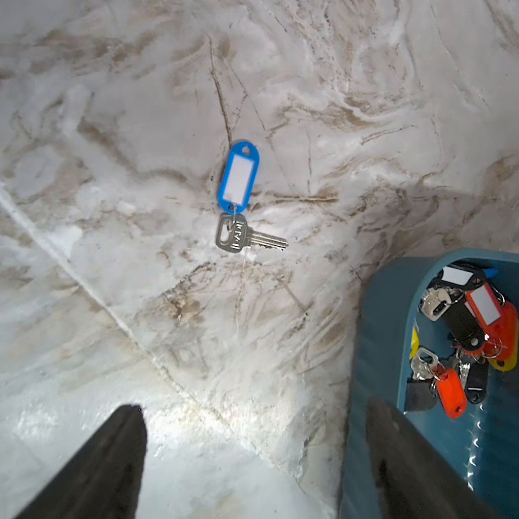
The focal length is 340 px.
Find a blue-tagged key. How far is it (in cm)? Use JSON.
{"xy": [244, 156], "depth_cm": 23.1}
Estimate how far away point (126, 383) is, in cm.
21.3
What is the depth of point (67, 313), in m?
0.202
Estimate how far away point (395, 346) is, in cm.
21.0
